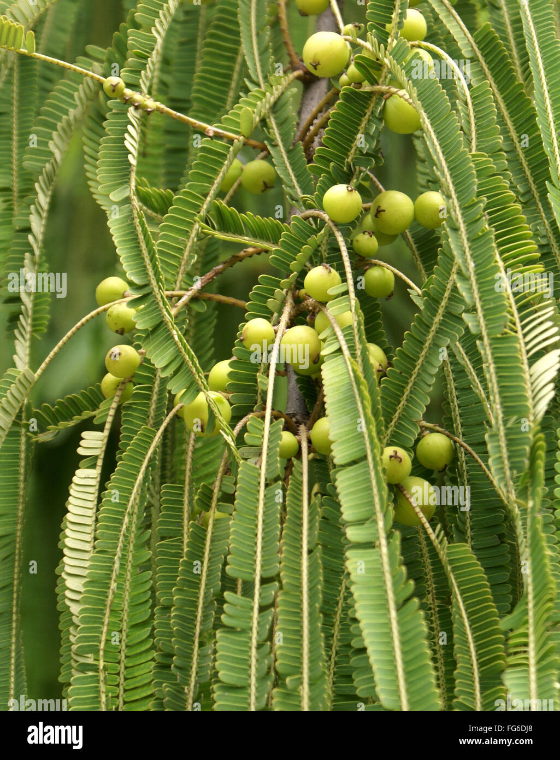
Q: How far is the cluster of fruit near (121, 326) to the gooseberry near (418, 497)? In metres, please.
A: approx. 0.158 meters
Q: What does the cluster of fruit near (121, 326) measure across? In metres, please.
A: approx. 0.016 meters
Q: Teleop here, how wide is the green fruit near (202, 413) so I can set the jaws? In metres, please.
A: approx. 0.020 meters
